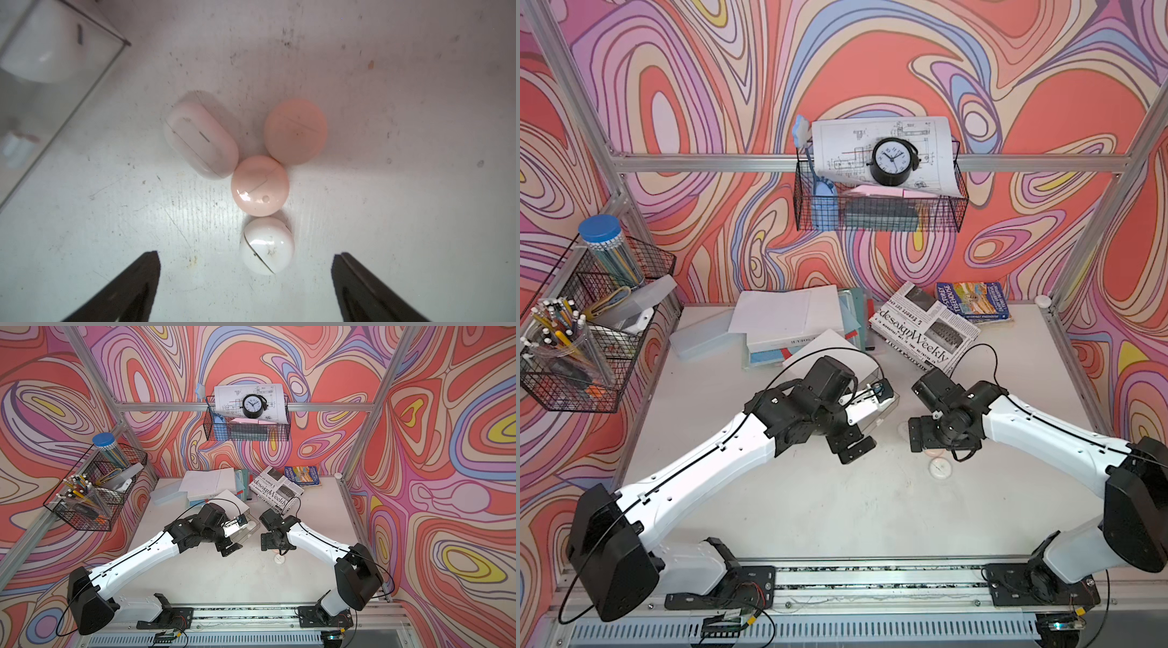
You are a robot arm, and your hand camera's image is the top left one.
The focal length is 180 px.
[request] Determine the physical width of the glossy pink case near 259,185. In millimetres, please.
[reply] 48 millimetres.
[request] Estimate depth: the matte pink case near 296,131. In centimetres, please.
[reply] 13.6 centimetres.
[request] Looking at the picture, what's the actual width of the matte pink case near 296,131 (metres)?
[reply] 0.048 metres.
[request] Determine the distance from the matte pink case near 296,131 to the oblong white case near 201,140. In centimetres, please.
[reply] 7.2 centimetres.
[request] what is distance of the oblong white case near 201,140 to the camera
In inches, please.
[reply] 5.4 inches.
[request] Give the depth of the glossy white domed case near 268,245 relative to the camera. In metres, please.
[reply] 0.155 metres.
